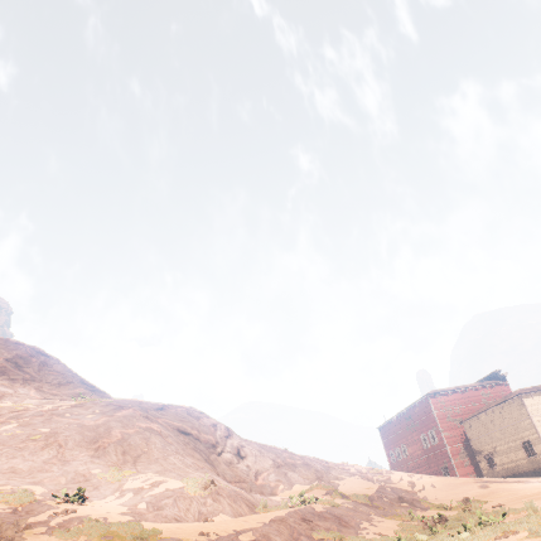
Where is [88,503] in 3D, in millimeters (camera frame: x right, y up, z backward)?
(-5622, -7413, -13026)

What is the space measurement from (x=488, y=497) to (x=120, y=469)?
20964 millimetres

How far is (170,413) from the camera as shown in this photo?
25.6 m

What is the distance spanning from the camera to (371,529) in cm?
1387

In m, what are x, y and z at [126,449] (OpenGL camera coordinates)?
(-6.17, -7.94, -18.06)

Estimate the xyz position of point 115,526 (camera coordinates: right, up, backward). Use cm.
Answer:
(-392, -664, -1056)

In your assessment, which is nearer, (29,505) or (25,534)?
(25,534)

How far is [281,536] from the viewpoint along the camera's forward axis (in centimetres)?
1119

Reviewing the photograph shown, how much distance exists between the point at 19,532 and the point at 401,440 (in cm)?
5222

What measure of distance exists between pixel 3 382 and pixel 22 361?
528cm

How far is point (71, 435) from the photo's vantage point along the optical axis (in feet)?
58.6

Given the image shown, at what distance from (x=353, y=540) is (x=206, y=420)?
17.6m

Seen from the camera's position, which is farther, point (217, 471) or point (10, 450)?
point (217, 471)

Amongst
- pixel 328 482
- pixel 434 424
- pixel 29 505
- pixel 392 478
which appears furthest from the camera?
pixel 434 424

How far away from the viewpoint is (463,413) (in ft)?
150

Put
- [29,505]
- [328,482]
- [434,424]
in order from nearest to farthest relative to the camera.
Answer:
[29,505] < [328,482] < [434,424]

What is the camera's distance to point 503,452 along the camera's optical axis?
37395 millimetres

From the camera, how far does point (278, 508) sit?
15021 mm

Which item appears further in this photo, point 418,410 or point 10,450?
point 418,410

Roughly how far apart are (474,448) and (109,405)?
38.3m

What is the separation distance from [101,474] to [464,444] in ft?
137

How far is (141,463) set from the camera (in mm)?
17299

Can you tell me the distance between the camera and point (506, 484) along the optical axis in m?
25.5
